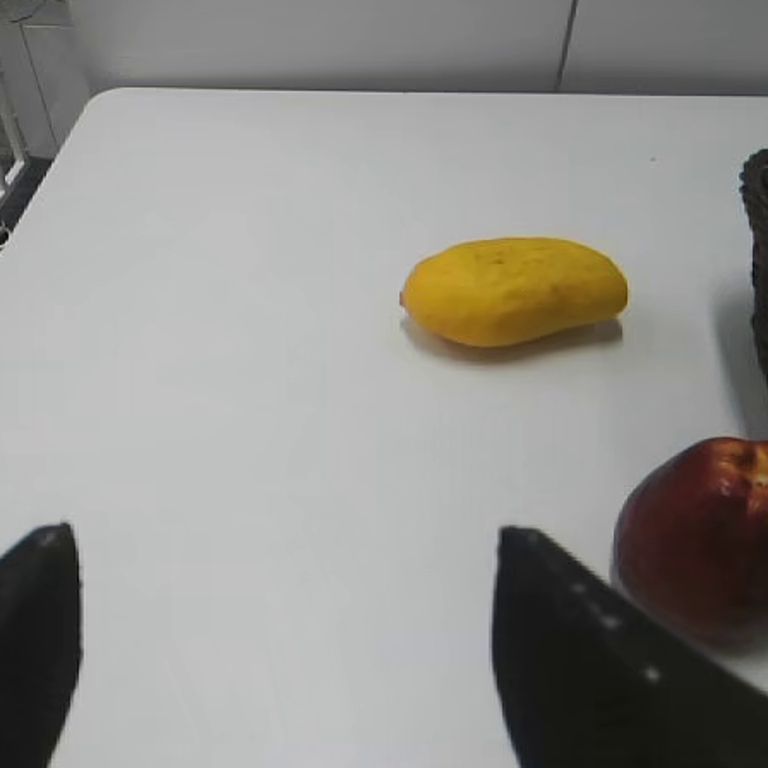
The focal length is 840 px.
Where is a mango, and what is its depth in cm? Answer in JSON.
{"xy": [516, 292], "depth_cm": 44.2}
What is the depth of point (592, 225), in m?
0.549
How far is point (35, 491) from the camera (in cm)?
43.5
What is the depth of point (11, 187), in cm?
166.7
